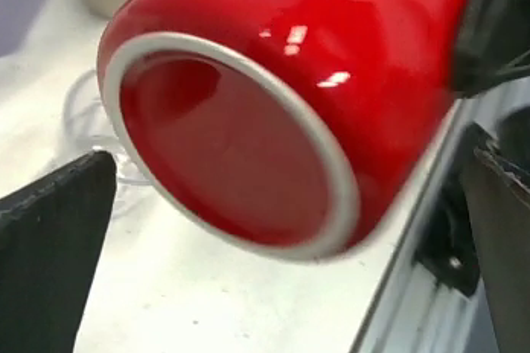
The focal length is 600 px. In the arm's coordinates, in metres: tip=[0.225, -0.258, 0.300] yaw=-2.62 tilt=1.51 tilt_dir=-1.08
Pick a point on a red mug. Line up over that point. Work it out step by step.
Red mug: at (274, 72)
Where the gripper would land: (284, 190)
Gap right in the picture ≈ -0.020 m
Gap up in the picture ≈ 0.006 m
Picture right, in the arm's axes = (cos(yaw), sin(yaw)) = (cos(-2.62), sin(-2.62)) = (-0.867, -0.498)
Picture up, in the arm's axes = (-sin(yaw), cos(yaw)) = (0.498, -0.867)
Move = gap right × picture right + gap up × picture up = -0.020 × (-0.867, -0.498) + 0.006 × (0.498, -0.867) = (0.020, 0.005) m
New position = tip + move = (0.225, -0.258) + (0.020, 0.005) = (0.245, -0.253) m
Length of the move = √(0.020² + 0.005²) = 0.021 m
Lined up before the move (within 0.02 m)? 0.021 ≥ 0.02, so no
